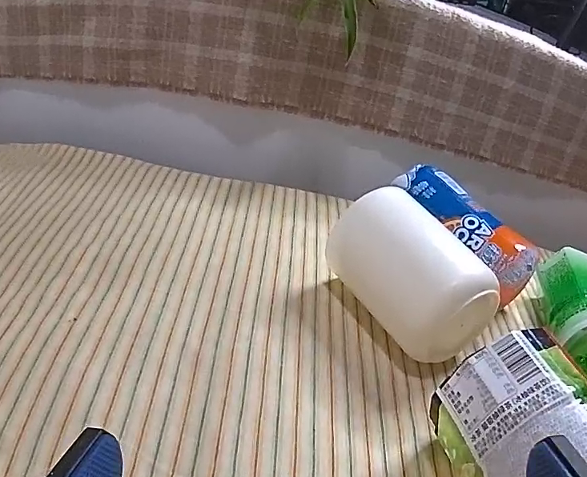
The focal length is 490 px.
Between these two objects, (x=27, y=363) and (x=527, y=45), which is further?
(x=527, y=45)

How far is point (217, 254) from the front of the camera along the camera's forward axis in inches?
13.43

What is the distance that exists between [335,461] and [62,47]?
0.42m

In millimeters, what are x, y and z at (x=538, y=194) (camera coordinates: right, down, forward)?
(261, -53, 485)

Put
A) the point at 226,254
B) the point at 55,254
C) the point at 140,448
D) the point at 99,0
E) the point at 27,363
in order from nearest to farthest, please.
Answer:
the point at 140,448
the point at 27,363
the point at 55,254
the point at 226,254
the point at 99,0

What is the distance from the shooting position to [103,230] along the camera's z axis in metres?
0.33

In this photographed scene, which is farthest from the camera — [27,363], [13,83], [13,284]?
[13,83]

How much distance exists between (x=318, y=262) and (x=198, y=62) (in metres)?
0.21

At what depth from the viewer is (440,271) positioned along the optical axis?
0.26 meters

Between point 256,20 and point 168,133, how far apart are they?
0.14m

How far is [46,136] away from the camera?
44.9 cm

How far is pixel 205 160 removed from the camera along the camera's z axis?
46.9 cm

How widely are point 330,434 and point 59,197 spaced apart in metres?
0.27

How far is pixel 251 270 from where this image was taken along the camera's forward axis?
33.3 cm

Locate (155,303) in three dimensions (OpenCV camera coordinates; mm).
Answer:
(-83, 38, 286)

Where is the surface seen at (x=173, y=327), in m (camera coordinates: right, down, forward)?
(-0.069, 0.050, 0.273)

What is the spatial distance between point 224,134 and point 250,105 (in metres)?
0.04

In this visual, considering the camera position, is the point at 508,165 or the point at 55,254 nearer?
the point at 55,254

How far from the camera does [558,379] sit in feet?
0.60

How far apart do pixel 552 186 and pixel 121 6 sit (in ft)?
1.52

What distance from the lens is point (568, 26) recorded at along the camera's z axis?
1.575 ft

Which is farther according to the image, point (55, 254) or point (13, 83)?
point (13, 83)

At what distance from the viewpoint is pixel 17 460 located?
179mm
